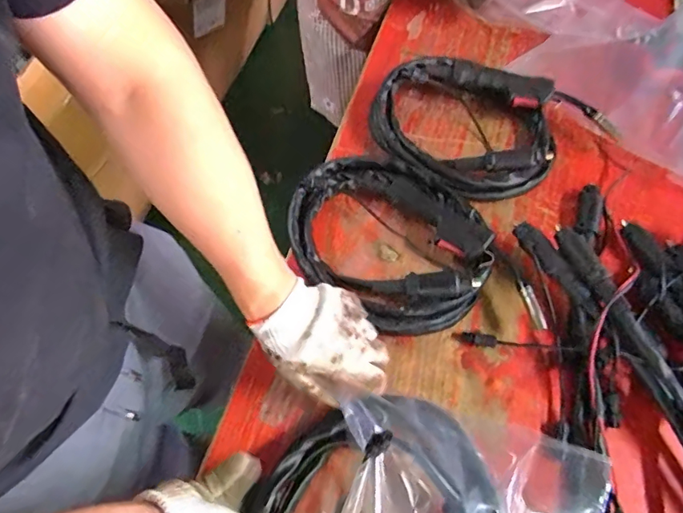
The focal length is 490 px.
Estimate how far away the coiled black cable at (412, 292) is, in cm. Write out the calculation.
Opposite edges: (301, 180), (476, 302)
Real size ≈ 28.3 cm
Apparent size = sqrt((476 - 301)^2 + (302 - 180)^2) = 213 px
Distance = focal length * real size / apparent size = 490 * 28.3 / 213 = 65.1 cm
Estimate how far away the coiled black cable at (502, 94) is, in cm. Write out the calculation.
Opposite edges: (388, 73), (552, 165)
Real size ≈ 28.1 cm
Apparent size = sqrt((552 - 388)^2 + (165 - 73)^2) = 188 px
Distance = focal length * real size / apparent size = 490 * 28.1 / 188 = 73.2 cm
